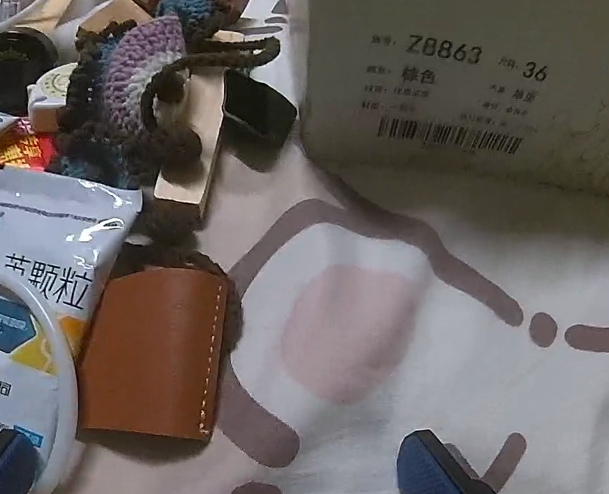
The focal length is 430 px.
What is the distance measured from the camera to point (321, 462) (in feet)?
0.32

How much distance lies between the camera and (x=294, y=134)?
156 mm

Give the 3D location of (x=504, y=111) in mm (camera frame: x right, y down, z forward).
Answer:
(70, -47, 131)

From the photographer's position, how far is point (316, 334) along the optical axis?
118 mm

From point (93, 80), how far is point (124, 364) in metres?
0.10

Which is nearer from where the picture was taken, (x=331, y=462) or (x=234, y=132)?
(x=331, y=462)

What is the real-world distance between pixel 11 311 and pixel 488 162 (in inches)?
6.66

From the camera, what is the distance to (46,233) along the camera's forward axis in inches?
4.33

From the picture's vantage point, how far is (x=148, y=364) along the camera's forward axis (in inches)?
3.93

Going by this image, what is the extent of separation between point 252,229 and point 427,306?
2.33 inches

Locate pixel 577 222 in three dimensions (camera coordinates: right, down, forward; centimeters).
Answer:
(11.4, -1.4, 15.1)

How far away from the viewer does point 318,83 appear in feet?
0.40

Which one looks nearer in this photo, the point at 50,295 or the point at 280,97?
the point at 50,295

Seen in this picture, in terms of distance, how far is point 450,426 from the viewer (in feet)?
0.34

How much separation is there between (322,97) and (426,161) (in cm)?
4.8

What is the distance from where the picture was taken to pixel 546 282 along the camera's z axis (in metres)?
0.13

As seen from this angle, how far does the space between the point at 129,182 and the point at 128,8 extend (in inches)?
4.35

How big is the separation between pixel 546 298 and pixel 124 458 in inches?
5.54

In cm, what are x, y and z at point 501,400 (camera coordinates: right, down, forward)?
(5.9, 4.1, 11.0)

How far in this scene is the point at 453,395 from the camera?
110 millimetres
